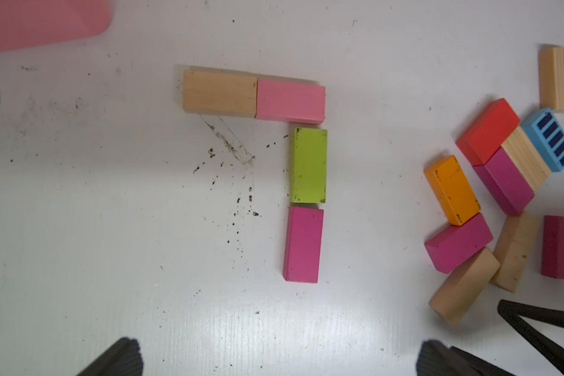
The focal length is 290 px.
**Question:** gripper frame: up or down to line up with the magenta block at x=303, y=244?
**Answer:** It's down in the gripper's frame.

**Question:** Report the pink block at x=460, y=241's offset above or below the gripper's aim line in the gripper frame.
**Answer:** It's 7.4 centimeters down in the gripper's frame.

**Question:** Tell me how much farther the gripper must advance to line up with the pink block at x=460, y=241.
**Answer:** About 15.9 centimeters along the axis.

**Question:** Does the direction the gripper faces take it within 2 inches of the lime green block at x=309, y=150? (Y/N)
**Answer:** Y

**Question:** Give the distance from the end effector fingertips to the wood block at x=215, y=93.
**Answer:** My estimate: 19.3 centimeters.

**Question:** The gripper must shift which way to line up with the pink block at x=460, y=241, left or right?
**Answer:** Should be right.

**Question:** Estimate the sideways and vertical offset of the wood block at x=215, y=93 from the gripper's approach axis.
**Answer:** Shift 5.4 centimeters left and 5.0 centimeters up.

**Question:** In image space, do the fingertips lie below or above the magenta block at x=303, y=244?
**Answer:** The fingertips appear below the magenta block at x=303, y=244 in the picture.

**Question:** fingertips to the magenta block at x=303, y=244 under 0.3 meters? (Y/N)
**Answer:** Y

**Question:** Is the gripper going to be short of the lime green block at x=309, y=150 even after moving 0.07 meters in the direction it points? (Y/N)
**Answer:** Y

